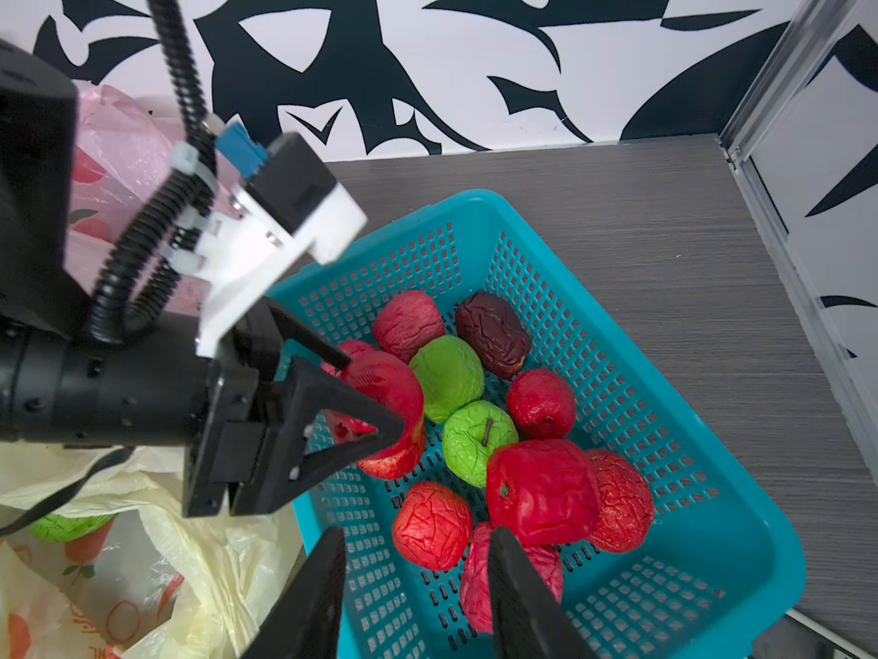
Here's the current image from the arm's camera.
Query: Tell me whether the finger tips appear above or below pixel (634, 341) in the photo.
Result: Below
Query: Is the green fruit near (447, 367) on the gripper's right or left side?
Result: Right
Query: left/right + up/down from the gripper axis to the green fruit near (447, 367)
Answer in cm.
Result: 1.4 centimetres right, 7.6 centimetres down
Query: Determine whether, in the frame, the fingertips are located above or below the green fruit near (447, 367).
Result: Below
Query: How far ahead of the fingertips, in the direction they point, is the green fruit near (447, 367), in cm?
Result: Around 20.4 centimetres
